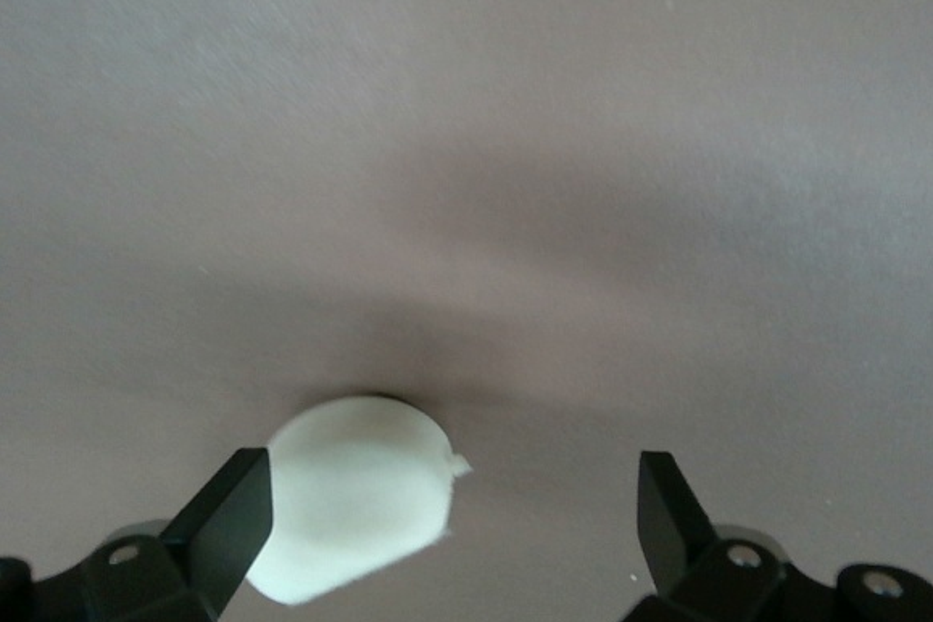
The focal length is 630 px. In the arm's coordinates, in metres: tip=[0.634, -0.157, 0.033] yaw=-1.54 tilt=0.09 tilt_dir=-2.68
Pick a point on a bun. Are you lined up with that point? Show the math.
Bun: pixel (360, 495)
Where the gripper would land: (455, 447)
Gap right in the image ≈ -0.026 m
Gap up in the image ≈ -0.004 m
Image right, in the arm's axes = (cos(yaw), sin(yaw)) = (cos(-1.54), sin(-1.54)) = (0.031, -1.000)
Image up, in the arm's axes = (-sin(yaw), cos(yaw)) = (1.000, 0.031)
Move = gap right × image right + gap up × image up = -0.026 × (0.031, -1.000) + (-0.004) × (1.000, 0.031) = (-0.005, 0.026) m
Target = tip + move = (0.634, -0.157) + (-0.005, 0.026) = (0.629, -0.131) m
Length of the move = √((-0.005)² + 0.026²) = 0.026 m
Lined up (within 0.02 m)? 0.026 ≥ 0.02, so no
